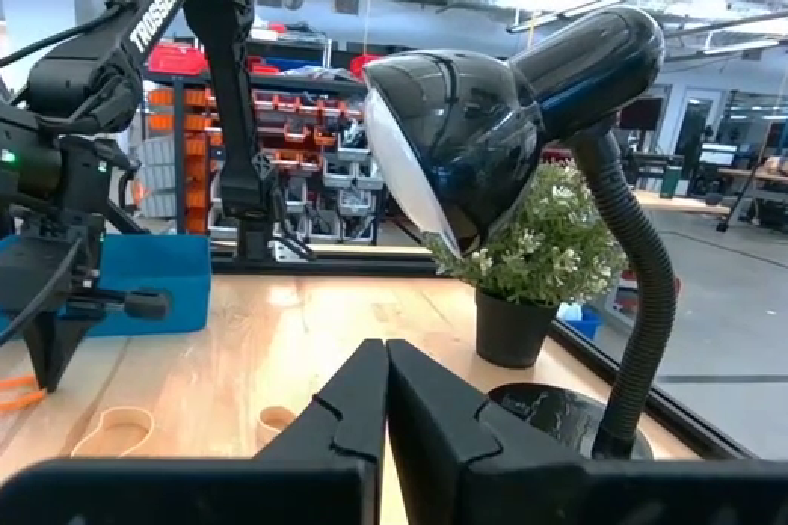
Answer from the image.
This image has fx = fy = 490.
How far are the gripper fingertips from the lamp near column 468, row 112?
It's 19.5 centimetres.
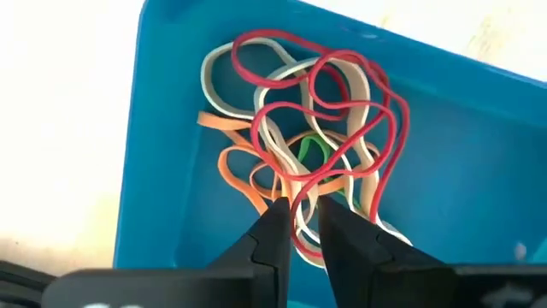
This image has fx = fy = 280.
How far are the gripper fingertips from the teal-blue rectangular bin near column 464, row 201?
It's 12.6 centimetres.
